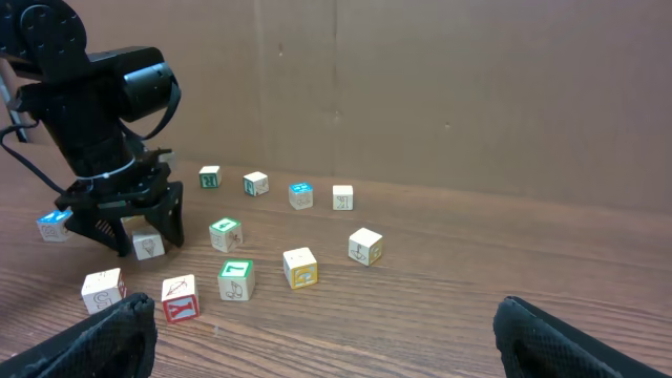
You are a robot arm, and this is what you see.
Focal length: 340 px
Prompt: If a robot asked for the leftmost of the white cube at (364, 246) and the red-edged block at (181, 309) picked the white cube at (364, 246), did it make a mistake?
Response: yes

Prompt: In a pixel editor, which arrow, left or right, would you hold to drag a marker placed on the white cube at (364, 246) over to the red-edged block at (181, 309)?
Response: left

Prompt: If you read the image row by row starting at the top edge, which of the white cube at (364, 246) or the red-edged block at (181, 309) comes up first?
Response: the white cube

